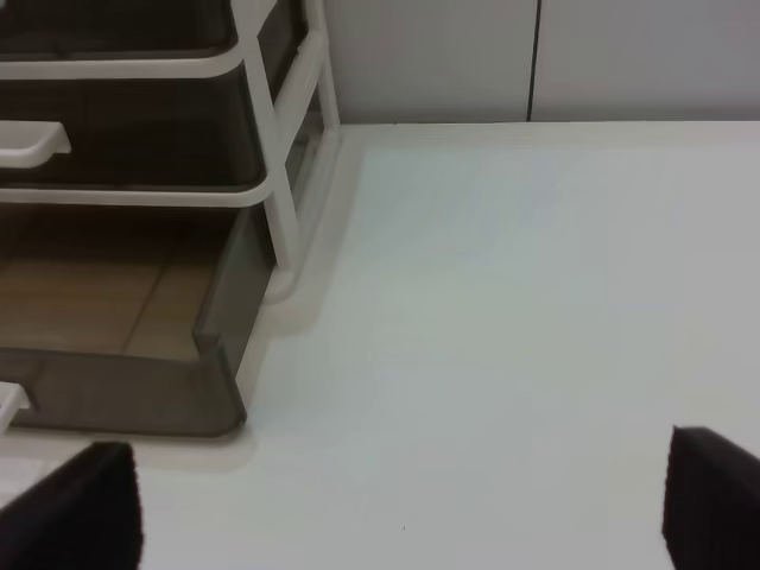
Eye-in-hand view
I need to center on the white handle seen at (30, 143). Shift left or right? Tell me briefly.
In this image, the white handle seen at (30, 143) sits on the gripper's left.
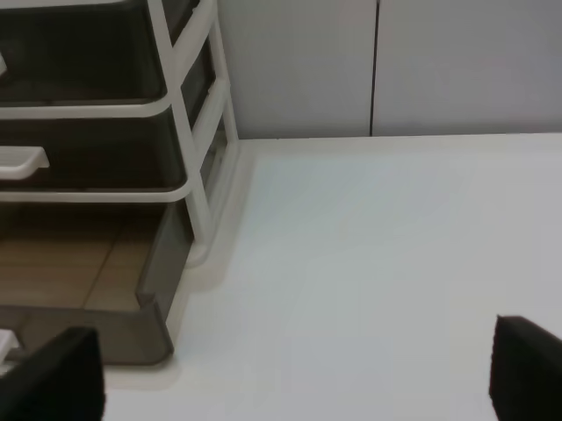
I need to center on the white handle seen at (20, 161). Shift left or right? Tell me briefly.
In this image, the white handle seen at (20, 161) sits on the gripper's left.
